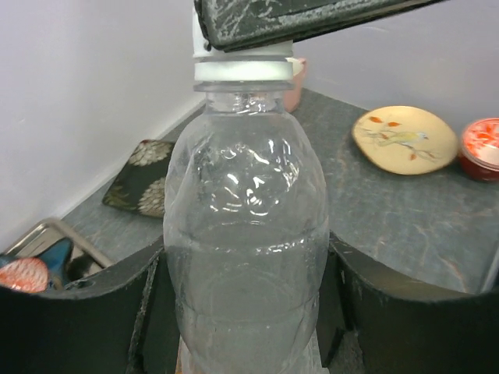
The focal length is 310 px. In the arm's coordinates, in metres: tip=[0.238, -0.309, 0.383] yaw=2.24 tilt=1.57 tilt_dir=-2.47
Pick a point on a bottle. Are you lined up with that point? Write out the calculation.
Bottle: pixel (246, 226)
Going straight down, the gripper lands at: (250, 226)
Error right in the image ~ 0.006 m
Error up in the image ~ -0.036 m
Image right, in the arm's axes = (cos(yaw), sin(yaw)) = (cos(2.24), sin(2.24)) = (-0.620, 0.784)
Image up, in the arm's axes = (-sin(yaw), cos(yaw)) = (-0.784, -0.620)
Move = error right * image right + error up * image up = 0.006 * (-0.620, 0.784) + (-0.036) * (-0.784, -0.620) = (0.025, 0.027) m
New position = tip + move = (0.238, -0.309) + (0.025, 0.027) = (0.263, -0.282) m
Length of the move = sqrt(0.025**2 + 0.027**2) = 0.037 m
Lined up (within 0.02 m)? 0.037 >= 0.02, so no
